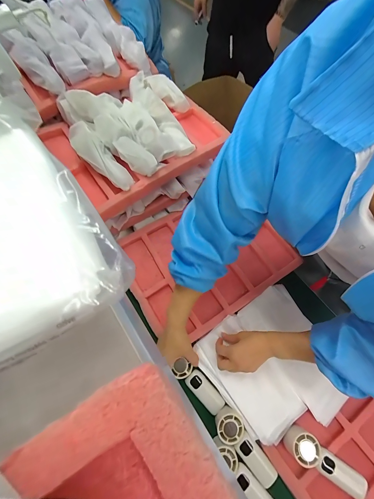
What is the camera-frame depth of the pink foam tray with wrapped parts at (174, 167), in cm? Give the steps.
Edge pixels: (80, 185), (204, 110)
True size across the view ~ 36.1 cm
Apparent size = sqrt((204 - 80)**2 + (185 - 110)**2) = 145 px
Focal length ~ 220 px
Distance = focal length * true size / apparent size = 220 * 36.1 / 145 = 54.8 cm
